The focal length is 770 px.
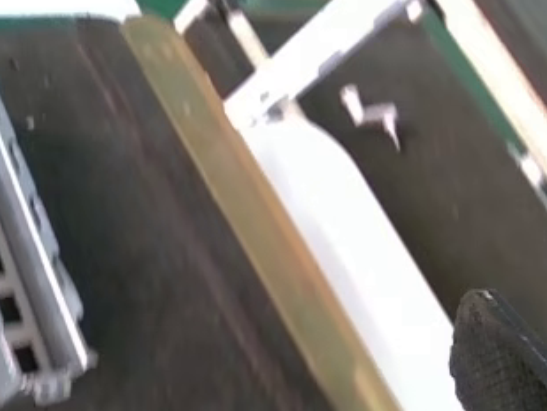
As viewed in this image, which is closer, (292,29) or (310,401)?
(310,401)

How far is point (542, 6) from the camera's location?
3.070 ft

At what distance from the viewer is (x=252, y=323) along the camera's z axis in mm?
347

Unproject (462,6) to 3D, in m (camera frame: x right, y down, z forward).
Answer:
(0.207, -0.221, 0.928)

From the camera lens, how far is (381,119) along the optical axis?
1.342m

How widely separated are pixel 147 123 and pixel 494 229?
1146 millimetres

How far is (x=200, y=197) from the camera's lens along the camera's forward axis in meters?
0.363

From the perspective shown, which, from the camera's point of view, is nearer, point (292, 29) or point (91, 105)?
point (91, 105)

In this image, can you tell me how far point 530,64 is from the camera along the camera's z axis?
905 mm

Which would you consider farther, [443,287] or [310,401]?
[443,287]

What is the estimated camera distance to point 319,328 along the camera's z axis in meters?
0.369

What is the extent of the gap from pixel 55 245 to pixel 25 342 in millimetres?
41

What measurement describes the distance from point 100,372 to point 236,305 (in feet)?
0.267

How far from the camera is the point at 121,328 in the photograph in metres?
0.301

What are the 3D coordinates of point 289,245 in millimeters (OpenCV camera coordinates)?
(6, 20, 380)

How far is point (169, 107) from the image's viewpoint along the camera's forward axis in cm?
37.9

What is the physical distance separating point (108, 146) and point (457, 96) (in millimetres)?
1362

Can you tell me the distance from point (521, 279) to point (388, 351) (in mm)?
971

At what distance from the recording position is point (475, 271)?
1.293 meters

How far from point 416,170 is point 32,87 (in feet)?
3.499

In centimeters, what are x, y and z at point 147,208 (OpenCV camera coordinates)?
(-5.7, 0.1, 34.1)
